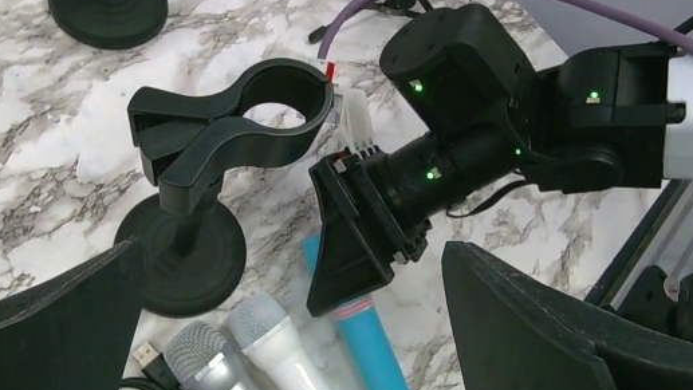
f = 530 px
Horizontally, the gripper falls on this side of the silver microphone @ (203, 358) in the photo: right
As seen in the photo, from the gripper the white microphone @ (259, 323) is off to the left.
